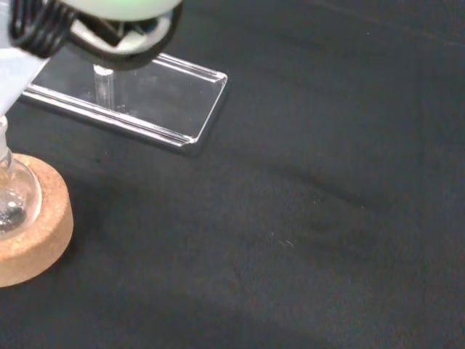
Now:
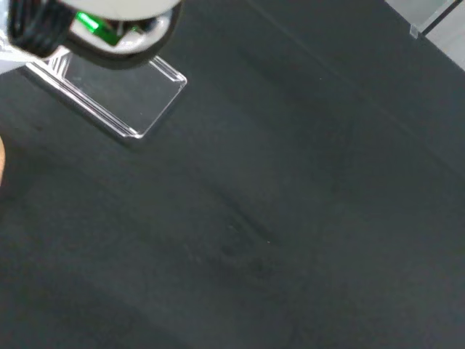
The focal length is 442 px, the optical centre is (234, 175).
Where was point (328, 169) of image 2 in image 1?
[407, 115]
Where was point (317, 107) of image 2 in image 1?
[374, 59]
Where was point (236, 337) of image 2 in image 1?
[356, 314]
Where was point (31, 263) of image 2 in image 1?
[121, 287]
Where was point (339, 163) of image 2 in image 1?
[418, 107]
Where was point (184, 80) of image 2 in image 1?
[224, 77]
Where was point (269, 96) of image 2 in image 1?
[318, 64]
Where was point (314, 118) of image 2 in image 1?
[375, 70]
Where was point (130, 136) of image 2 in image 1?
[186, 143]
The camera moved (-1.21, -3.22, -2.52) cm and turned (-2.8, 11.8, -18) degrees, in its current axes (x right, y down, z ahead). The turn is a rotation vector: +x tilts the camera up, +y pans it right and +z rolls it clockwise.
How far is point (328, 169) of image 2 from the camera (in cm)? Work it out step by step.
Same point in image 1: (407, 115)
Lens distortion: small
Without the rotation = (407, 115) rotated by (2.8, -11.8, 18) degrees = (323, 137)
Shift in y = 137 - 169 = -32 px
Pixels from centre = 137 - 175 = -38 px
Depth = (focal length × move down - pixels from centre × move ahead) / shift = (442 × (-3.22) - (-38) × (-2.52)) / (-32) = (-1423.24 - 95.76) / (-32) = -1519 / (-32) = 47.5 cm
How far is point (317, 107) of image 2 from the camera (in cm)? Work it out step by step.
Same point in image 1: (374, 59)
Lens distortion: small
Without the rotation = (374, 59) rotated by (2.8, -11.8, 18) degrees = (312, 76)
Shift in y = 76 - 107 = -31 px
Pixels from centre = 76 - 175 = -99 px
Depth = (focal length × move down - pixels from centre × move ahead) / shift = (442 × (-3.22) - (-99) × (-2.52)) / (-31) = (-1423.24 - 249.48) / (-31) = -1672.72 / (-31) = 54.0 cm
